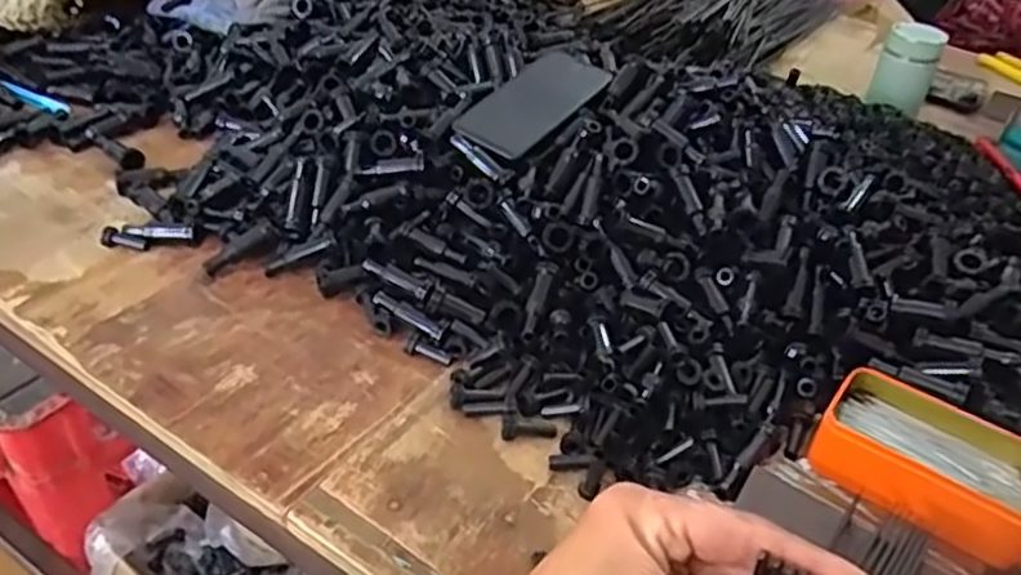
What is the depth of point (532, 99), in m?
0.769
